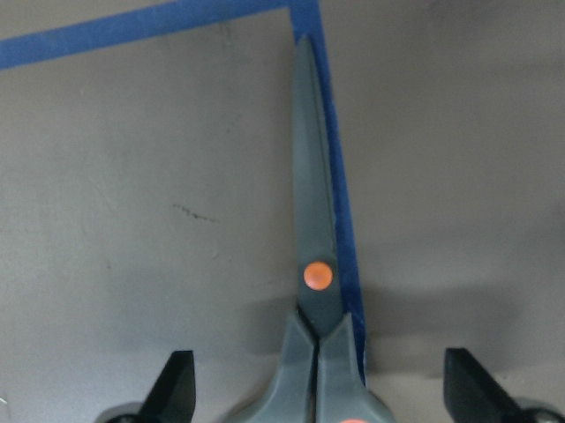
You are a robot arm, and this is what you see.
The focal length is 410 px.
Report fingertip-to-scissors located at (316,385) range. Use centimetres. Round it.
1
